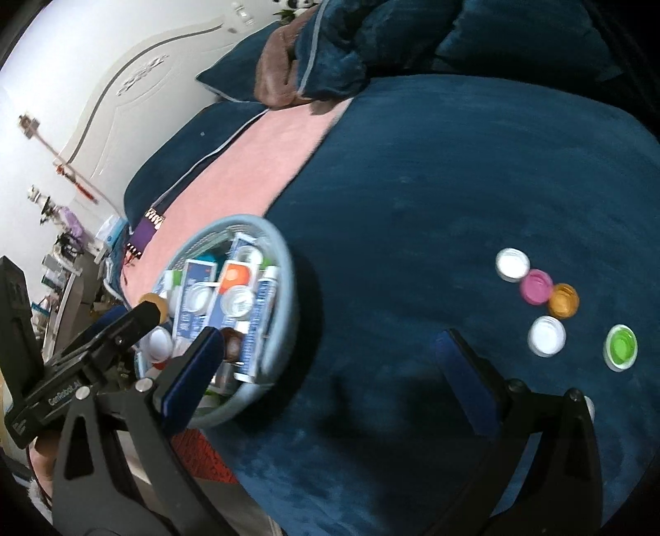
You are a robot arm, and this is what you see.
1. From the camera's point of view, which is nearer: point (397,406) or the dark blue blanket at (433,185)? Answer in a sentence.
Looking at point (397,406) and the dark blue blanket at (433,185), what sits nearer the lens is point (397,406).
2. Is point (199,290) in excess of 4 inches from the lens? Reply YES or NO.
YES
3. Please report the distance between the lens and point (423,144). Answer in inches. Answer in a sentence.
The distance between the lens and point (423,144) is 13.1 inches.
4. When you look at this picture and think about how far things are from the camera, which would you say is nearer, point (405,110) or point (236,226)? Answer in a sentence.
Looking at point (405,110) and point (236,226), the camera sits closer to point (236,226).
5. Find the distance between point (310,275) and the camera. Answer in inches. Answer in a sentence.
The distance from the camera to point (310,275) is 11.7 inches.
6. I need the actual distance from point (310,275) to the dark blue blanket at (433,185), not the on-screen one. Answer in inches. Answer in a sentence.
The estimated distance from the dark blue blanket at (433,185) to point (310,275) is 7.3 inches.
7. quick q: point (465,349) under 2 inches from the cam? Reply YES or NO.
NO
